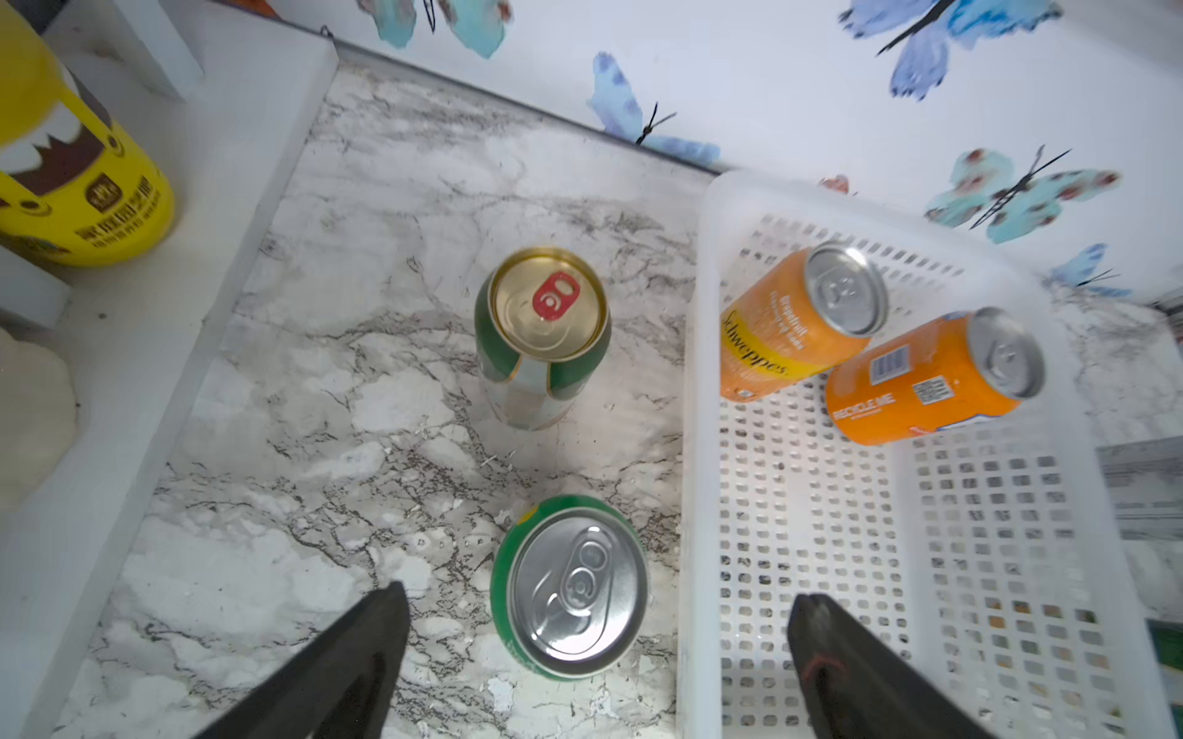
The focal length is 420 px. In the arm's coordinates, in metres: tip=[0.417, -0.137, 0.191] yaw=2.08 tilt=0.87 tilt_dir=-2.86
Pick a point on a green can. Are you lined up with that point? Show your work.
Green can: pixel (570, 588)
Going straight down, the gripper lands at: (553, 588)
Error right in the image: about 0.007 m
Error up in the image: about 0.000 m
Image right, in the arm's axes = (cos(yaw), sin(yaw)) = (cos(2.08), sin(2.08)) = (-0.487, 0.873)
Image up, in the arm's axes = (-sin(yaw), cos(yaw)) = (-0.873, -0.487)
Move = error right * image right + error up * image up = 0.007 * (-0.487, 0.873) + 0.000 * (-0.873, -0.487) = (-0.003, 0.006) m
Target = tip + move = (0.417, -0.137) + (-0.003, 0.006) = (0.414, -0.131) m
Distance to move = sqrt((-0.003)^2 + 0.006^2) = 0.007 m
Lined up (within 0.02 m)? 0.007 < 0.02, so yes
